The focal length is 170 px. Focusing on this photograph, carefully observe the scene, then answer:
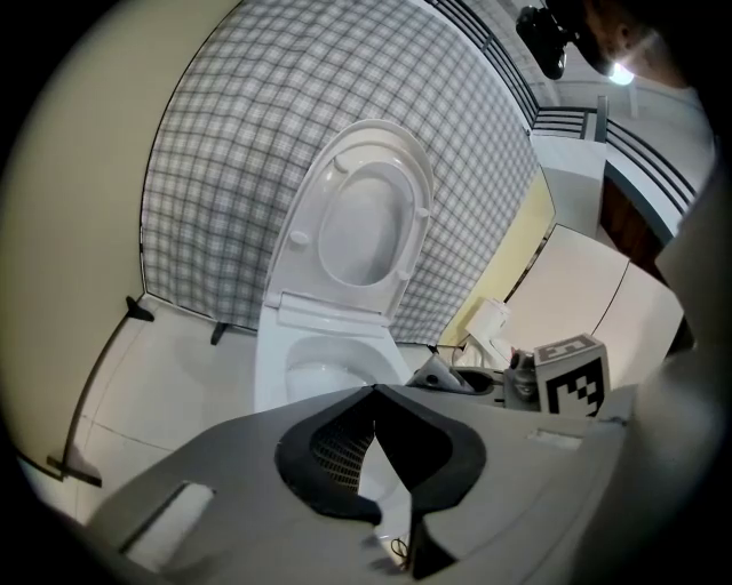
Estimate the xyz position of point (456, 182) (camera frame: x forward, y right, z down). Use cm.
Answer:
(69.5, 42.2, -53.5)

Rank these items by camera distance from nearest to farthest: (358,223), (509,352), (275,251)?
1. (275,251)
2. (358,223)
3. (509,352)

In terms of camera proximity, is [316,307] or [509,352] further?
[509,352]

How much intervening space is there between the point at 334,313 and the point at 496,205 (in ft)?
3.755

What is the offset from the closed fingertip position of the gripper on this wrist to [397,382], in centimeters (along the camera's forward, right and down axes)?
(27.7, 6.0, 16.2)

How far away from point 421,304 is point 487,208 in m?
0.722

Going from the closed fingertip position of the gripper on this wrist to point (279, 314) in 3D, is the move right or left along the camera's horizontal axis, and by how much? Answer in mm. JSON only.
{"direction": "left", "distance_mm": 211}

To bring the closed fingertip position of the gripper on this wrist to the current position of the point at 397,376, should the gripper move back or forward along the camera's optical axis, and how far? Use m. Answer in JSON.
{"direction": "forward", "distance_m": 0.284}

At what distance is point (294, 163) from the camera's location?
1.557 ft

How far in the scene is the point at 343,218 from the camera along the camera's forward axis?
0.429 metres

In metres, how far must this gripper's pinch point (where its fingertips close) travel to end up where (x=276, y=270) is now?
0.346

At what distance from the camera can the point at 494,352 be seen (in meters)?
1.036

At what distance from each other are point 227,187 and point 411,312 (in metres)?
1.105

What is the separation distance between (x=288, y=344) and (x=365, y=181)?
0.441m

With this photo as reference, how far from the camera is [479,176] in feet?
2.351

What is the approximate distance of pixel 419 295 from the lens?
3.336 ft

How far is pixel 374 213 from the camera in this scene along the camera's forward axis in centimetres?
45.8

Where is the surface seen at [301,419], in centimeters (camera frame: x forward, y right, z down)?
(6.4, -3.0, 5.6)

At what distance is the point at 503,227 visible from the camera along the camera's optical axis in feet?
3.227

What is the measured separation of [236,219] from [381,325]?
0.637m

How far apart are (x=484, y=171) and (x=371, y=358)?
105.9 cm

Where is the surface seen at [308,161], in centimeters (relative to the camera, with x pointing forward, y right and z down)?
(48.5, -20.6, -44.7)

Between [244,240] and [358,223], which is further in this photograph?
[244,240]

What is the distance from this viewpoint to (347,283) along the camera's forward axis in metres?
0.428

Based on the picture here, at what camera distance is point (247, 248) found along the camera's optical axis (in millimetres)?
569

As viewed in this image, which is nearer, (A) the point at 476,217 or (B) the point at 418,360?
(A) the point at 476,217

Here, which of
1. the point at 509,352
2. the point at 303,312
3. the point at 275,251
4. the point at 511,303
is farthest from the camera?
the point at 511,303
